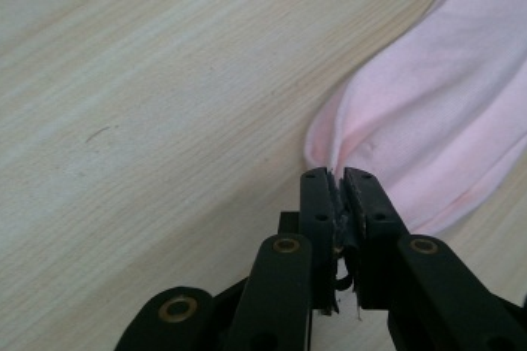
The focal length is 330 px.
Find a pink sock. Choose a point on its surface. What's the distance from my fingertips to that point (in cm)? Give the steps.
Where the fingertips would meet: pixel (335, 200), depth ≈ 11.4 cm
Pink sock: pixel (429, 121), depth ≈ 12.3 cm
Forward = object depth - fingertip depth = 12.3 - 11.4 = 0.9 cm
Right of the fingertips ≈ 3.7 cm
Down from the fingertips ≈ -2.9 cm
Straight-line distance = √(forward² + right² + down²) = √(0.9² + 3.7² + (-2.9)²) = 4.8 cm
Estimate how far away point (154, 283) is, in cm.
11.2
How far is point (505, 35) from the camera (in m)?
0.149
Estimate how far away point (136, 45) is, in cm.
12.6
